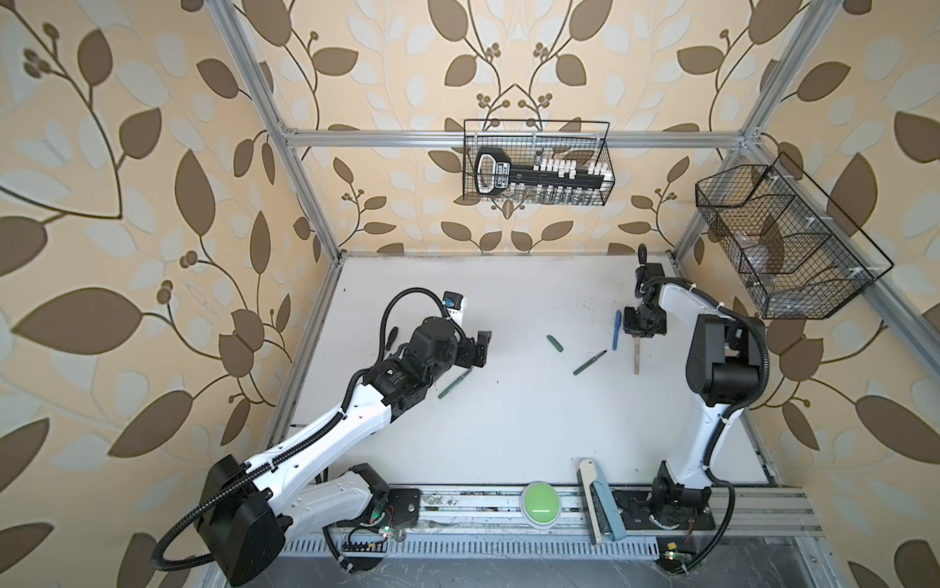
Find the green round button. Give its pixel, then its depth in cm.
(540, 507), 73.3 cm
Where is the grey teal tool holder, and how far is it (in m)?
(602, 517), 0.721 m
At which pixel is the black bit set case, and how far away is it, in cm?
(544, 180), 84.6 cm
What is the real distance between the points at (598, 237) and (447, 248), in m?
0.508
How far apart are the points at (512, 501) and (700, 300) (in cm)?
55.2
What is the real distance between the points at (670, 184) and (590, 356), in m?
0.555
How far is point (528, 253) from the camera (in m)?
1.255
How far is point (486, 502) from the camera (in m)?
0.764
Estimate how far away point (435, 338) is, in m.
0.566
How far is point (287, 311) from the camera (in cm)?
100.4
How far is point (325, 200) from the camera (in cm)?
109.8
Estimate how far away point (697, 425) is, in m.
0.592
